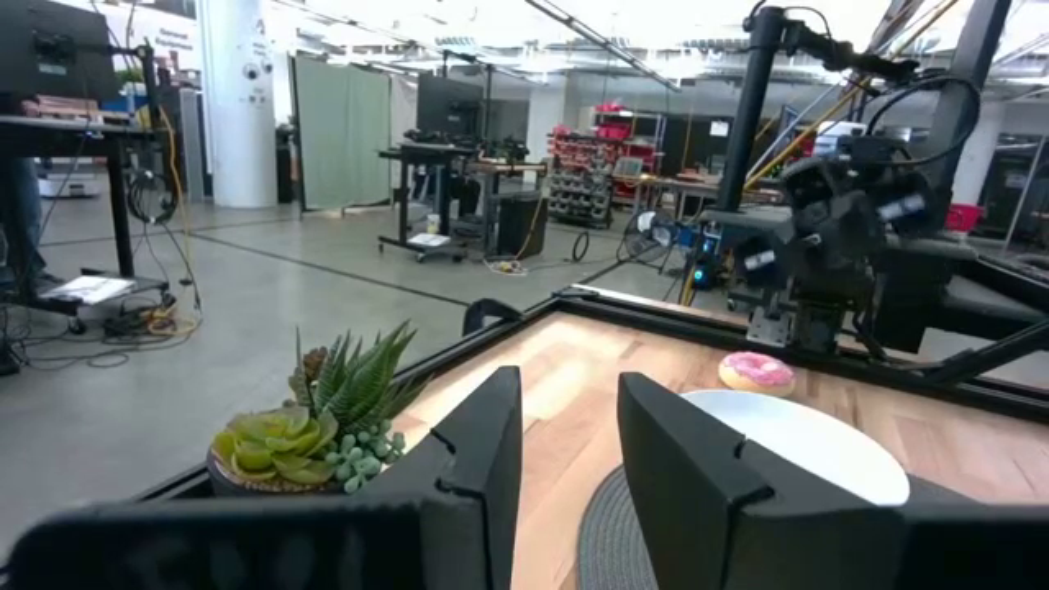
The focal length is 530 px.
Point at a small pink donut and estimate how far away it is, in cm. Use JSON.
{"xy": [756, 372], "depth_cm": 64.0}
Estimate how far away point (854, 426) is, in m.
0.57
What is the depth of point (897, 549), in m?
0.04
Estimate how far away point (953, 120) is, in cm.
92.6
